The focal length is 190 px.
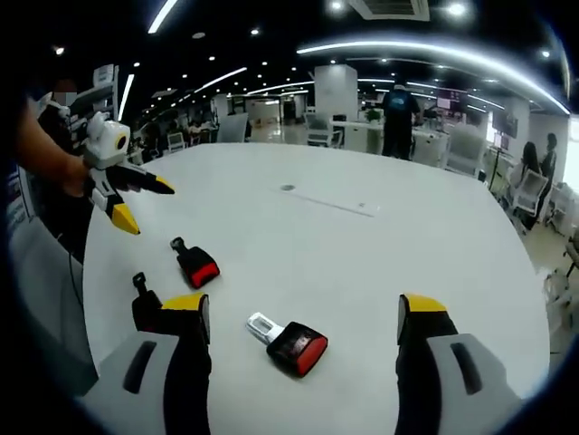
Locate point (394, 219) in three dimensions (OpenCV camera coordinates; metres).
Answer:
(0.223, 0.013, 0.390)

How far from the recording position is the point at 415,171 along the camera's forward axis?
2.344 ft

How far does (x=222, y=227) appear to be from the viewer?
15.65 inches

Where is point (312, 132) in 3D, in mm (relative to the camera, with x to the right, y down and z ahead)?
(268, -1267, 2806)

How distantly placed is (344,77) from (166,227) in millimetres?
5102

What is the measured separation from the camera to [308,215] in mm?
425

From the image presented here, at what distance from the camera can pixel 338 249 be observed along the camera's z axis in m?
0.319

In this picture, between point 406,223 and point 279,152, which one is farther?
point 279,152

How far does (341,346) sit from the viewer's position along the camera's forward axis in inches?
6.68

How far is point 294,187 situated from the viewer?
57.9cm

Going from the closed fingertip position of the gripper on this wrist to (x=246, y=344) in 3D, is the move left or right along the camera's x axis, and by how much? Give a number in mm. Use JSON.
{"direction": "left", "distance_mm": 59}

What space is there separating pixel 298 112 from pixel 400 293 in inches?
233.86

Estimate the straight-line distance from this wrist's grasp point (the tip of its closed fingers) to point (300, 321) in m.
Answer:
0.103

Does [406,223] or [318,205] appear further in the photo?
[318,205]

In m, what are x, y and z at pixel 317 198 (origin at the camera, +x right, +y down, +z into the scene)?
(0.059, -0.042, 0.500)

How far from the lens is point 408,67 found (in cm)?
312.1

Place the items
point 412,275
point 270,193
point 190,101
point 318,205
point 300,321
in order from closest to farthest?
point 300,321, point 412,275, point 318,205, point 270,193, point 190,101

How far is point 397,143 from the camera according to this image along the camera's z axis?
2.032 metres

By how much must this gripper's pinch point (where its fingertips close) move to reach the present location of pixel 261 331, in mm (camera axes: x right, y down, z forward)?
(-44, 74, 65)

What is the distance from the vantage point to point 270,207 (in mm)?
465

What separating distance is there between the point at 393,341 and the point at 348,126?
299.7 centimetres

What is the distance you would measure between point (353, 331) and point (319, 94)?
17.340 ft

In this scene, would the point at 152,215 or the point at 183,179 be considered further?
the point at 183,179

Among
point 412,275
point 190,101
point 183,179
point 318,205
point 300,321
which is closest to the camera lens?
point 300,321

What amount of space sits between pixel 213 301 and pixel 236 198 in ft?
1.143

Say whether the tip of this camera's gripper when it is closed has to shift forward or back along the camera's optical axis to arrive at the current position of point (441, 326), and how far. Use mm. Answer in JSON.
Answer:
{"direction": "back", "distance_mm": 67}

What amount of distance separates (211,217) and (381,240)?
38.0 cm
